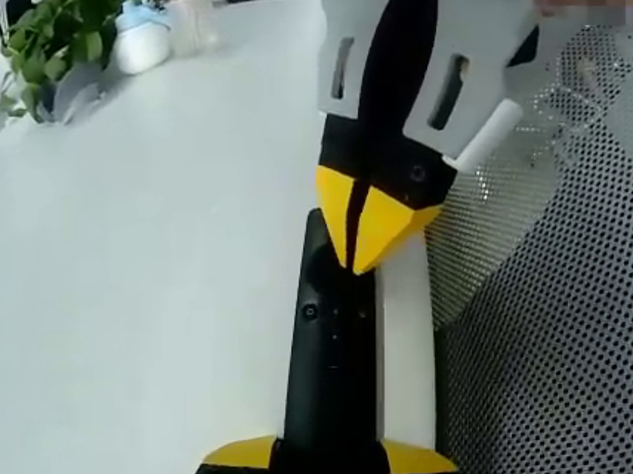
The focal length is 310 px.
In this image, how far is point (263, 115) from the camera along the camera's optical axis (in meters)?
0.286

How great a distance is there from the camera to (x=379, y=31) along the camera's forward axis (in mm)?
99

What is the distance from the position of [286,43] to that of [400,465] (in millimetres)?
562

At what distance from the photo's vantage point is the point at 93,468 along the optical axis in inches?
3.92

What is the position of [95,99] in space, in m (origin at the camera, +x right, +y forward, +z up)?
(-0.376, 0.399, 0.252)

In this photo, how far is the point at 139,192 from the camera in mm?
227

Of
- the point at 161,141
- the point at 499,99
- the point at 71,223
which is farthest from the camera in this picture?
the point at 161,141

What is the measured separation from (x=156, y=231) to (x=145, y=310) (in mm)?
62

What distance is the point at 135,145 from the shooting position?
277 mm

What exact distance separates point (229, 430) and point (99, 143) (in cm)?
34.6

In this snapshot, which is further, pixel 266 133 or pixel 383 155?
pixel 266 133

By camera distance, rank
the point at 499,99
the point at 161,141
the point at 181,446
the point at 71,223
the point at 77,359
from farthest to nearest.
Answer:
the point at 161,141 → the point at 71,223 → the point at 77,359 → the point at 181,446 → the point at 499,99

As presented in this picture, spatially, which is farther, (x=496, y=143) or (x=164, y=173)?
(x=164, y=173)

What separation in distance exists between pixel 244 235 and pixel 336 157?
0.282 feet

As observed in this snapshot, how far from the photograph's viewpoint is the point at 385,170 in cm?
11.9

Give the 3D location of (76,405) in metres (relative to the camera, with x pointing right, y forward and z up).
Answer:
(-0.144, 0.122, -0.090)

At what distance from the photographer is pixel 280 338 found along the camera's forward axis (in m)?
0.149

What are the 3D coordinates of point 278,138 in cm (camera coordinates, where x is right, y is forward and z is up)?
(-3.3, 25.9, 8.6)

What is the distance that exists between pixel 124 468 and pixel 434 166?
19.9 centimetres

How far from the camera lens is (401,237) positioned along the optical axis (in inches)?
4.96

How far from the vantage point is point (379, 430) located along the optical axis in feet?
0.385

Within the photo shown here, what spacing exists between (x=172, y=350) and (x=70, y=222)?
0.177 metres

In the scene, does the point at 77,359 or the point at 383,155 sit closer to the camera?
the point at 383,155
